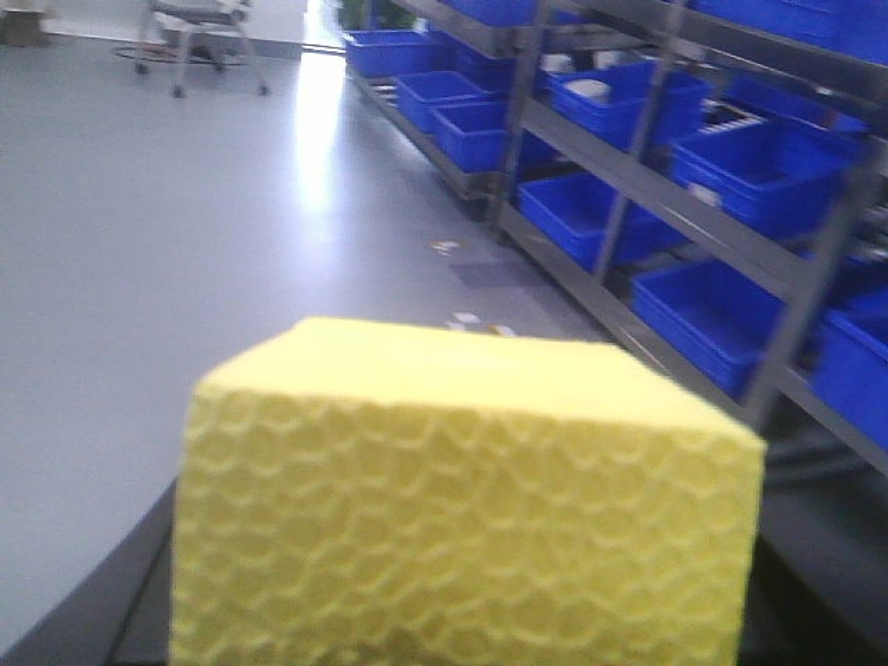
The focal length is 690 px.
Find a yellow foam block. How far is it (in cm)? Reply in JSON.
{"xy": [405, 496], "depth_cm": 7.0}
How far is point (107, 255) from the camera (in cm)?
216.2
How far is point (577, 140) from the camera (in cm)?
208.0
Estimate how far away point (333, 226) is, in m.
2.552
